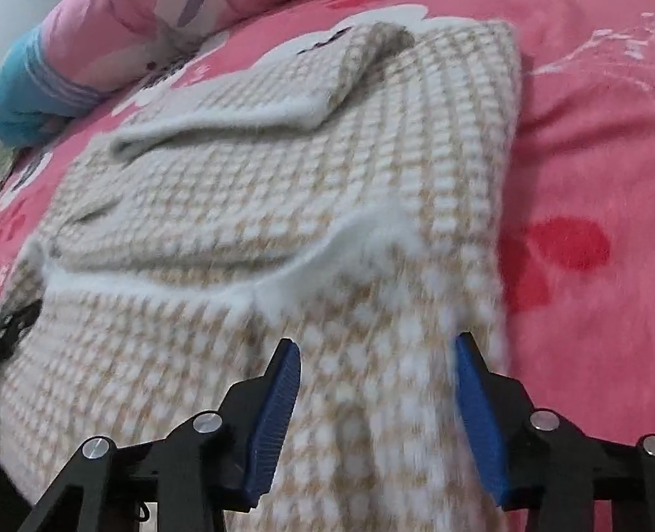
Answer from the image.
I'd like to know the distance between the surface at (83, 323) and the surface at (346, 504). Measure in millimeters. 182 millimeters
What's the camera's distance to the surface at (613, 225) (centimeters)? 13.9 centimeters
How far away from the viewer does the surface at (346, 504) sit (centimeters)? 11.1 centimeters
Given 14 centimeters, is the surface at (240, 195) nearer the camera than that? No
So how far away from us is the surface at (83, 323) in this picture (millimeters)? 204 millimeters
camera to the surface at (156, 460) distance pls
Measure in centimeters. 7.2 centimeters
